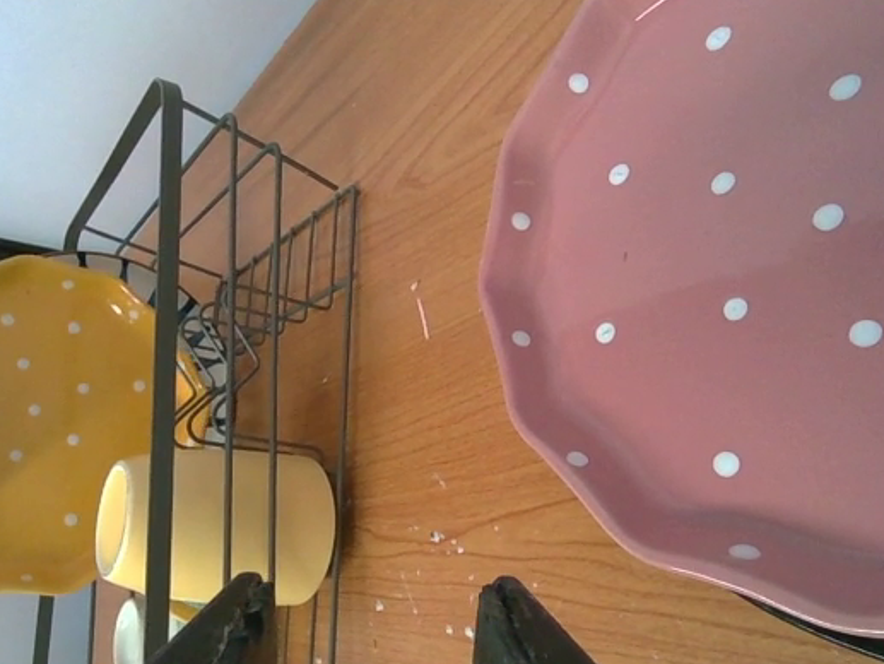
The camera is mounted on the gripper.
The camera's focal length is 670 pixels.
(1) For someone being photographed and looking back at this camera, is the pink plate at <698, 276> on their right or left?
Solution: Left.
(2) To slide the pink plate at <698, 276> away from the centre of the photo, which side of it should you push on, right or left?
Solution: Left.
